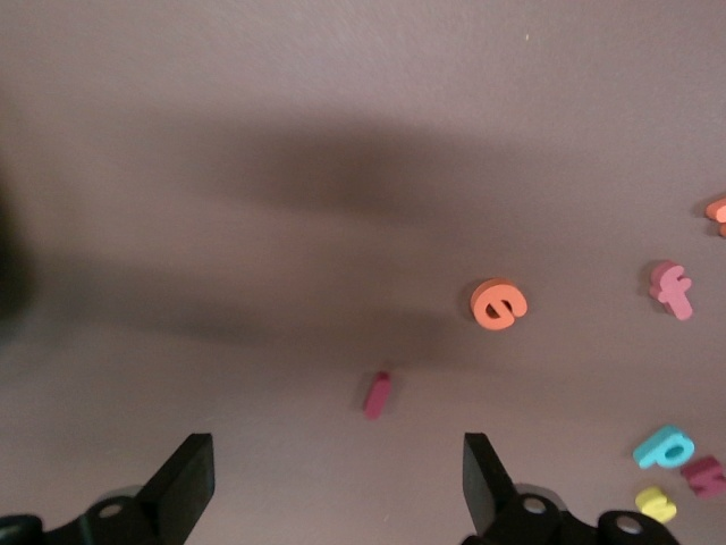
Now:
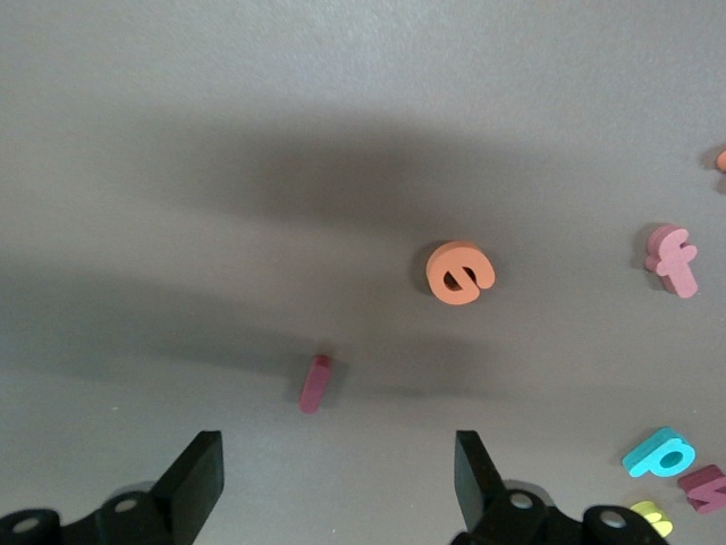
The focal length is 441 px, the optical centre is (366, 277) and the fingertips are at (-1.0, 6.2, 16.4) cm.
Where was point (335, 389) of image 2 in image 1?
[395, 400]
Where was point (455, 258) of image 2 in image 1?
[495, 293]
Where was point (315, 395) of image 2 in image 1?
[378, 405]
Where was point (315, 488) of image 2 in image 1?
[371, 483]
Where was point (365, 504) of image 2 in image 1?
[413, 496]
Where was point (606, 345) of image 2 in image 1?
[617, 358]
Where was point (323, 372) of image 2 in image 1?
[385, 386]
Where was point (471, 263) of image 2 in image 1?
[508, 297]
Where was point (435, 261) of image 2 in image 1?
[478, 296]
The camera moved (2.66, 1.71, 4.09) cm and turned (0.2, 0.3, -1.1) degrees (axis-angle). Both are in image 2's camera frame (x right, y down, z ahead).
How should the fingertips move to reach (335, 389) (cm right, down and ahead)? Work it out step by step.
Match in image 1: (395, 400)
Lens distortion: small
With the camera's turn undone = (395, 400) rotated by (-0.2, -0.3, 1.1) degrees = (390, 402)
Parallax in x = 390 - 335 = 55 px
Pixels from centre = 390 - 366 = 24 px
Depth = (focal length * move right - pixels from centre * move ahead) / parallax = (441 * 2.66 - 24 * 4.09) / 55 = (1173.06 - 98.16) / 55 = 1074.9 / 55 = 19.5 cm
Right of the camera = (x - centre x) * depth / focal length = (335 - 366) * 19.5 / 441 = -1.4 cm
Down from the camera = (y - centre y) * depth / focal length = (389 - 277) * 19.5 / 441 = 5.0 cm
From the fingertips = (right, down, depth) - fingertips = (-1.4, 5.0, 19.5) - (-1.0, 6.2, 16.4) = (-0.4, -1.2, 3.1) cm
Is that point where the fingertips would close? no
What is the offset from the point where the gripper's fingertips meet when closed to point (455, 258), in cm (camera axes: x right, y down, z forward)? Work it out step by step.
Match in image 1: (495, 293)
Lens distortion: small
With the camera's turn undone = (495, 293) rotated by (-0.2, -0.3, 1.1) degrees = (492, 297)
Parallax in y = 297 - 258 = 39 px
Pixels from centre = 297 - 277 = 20 px
Depth = (focal length * move down - pixels from centre * move ahead) / parallax = (441 * 1.71 - 20 * 4.09) / 39 = (754.11 - 81.8) / 39 = 672.31 / 39 = 17.2 cm
Right of the camera = (x - centre x) * depth / focal length = (455 - 366) * 17.2 / 441 = 3.5 cm
Down from the camera = (y - centre y) * depth / focal length = (258 - 277) * 17.2 / 441 = -0.7 cm
From the fingertips = (right, down, depth) - fingertips = (3.5, -0.7, 17.2) - (-1.0, 6.2, 16.4) = (4.5, -6.9, 0.8) cm
Is that point where the fingertips would close? no
